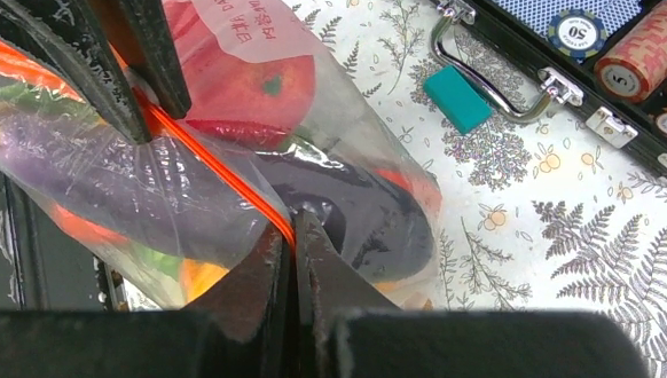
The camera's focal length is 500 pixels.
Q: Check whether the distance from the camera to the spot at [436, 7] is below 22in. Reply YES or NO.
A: YES.
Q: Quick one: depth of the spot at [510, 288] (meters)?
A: Approximately 0.346m.
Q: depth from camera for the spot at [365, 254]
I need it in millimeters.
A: Roughly 156mm.
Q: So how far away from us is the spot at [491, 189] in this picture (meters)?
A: It's about 0.366m away.
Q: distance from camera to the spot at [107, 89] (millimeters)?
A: 122mm, roughly.
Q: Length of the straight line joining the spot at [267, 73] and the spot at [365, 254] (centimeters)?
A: About 7.2cm.
